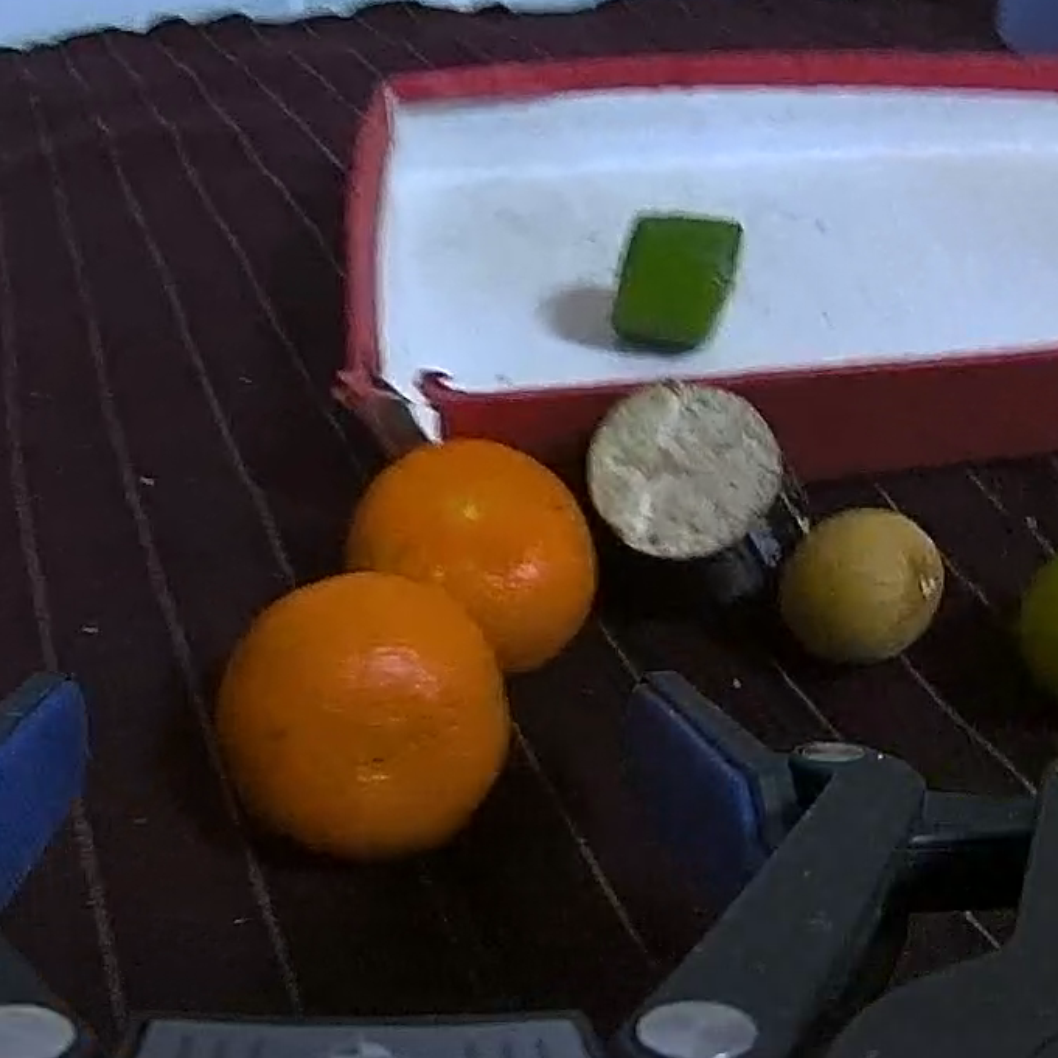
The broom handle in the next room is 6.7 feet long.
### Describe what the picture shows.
Two oranges, a small yellowish round fruit and a dark piece with a pale cut end sit on a dark striped surface in front of a red tray with a white inside that holds a green block, with gripper jaws in the foreground.

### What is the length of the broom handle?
6.7 feet.

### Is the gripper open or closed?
The gripper is open.

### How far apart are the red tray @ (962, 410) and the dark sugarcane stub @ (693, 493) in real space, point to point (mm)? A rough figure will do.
My estimate is 75 mm.

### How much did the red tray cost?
Can't tell from the photo.

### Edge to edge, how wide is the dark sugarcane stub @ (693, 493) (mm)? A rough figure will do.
Somewhere near 35 mm.

